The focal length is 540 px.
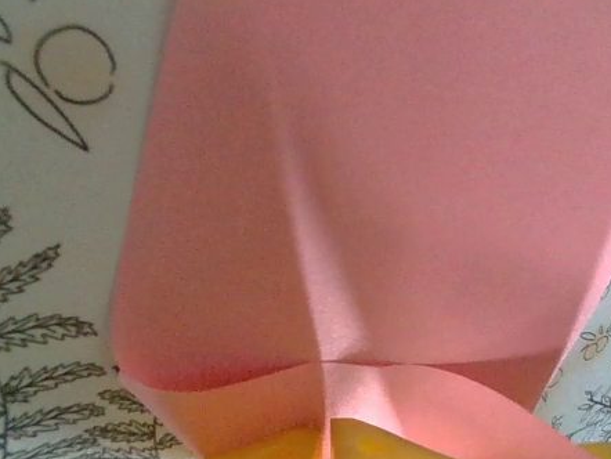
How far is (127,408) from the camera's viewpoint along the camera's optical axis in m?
0.070

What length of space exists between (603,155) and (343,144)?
0.194 ft

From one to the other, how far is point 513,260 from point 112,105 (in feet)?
0.244

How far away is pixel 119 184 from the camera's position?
59 mm

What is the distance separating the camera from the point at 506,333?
0.352ft

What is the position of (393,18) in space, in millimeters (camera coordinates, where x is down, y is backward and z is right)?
(-26, -66, 11)

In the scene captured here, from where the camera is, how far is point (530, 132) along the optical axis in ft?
0.285

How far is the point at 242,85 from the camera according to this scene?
6.1 cm

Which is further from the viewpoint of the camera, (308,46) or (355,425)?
(355,425)

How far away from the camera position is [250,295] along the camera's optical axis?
0.236ft

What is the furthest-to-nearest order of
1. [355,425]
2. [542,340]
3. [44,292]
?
[542,340] > [355,425] > [44,292]

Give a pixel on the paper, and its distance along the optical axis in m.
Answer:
(419, 166), 0.078 m

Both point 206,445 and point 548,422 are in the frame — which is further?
point 548,422

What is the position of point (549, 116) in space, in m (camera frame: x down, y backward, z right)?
(-0.018, -0.088, 0.040)

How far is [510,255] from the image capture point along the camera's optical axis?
3.83 inches

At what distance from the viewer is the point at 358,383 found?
0.090m

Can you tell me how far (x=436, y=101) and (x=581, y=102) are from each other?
0.033 metres

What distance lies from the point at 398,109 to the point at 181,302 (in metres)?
0.038
